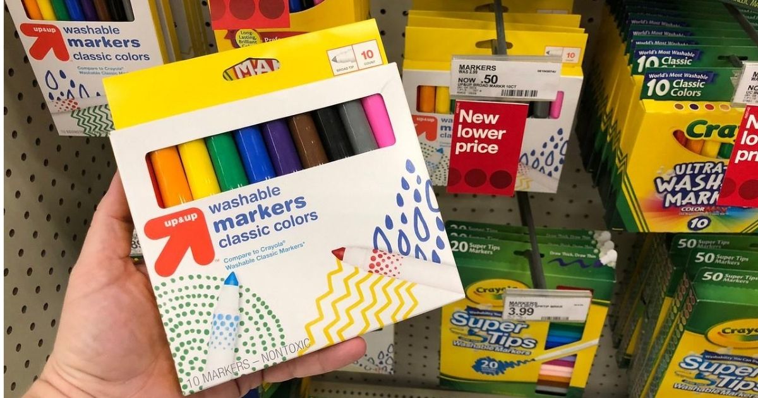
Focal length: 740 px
Tell me how wide the yellow marker located at (198, 169) is. Reply in plain English. Answer: To grasp the yellow marker located at (198, 169), the gripper must open about 0.014 m.
open gripper how much for the orange marker located at (170, 177)? Reply in plain English. Answer: To grasp the orange marker located at (170, 177), the gripper must open about 0.013 m.
In this picture, how far from the camera is the yellow marker located at (198, 169)? Reply in plain English. Answer: Judging by eye, the yellow marker located at (198, 169) is 0.372 m from the camera.
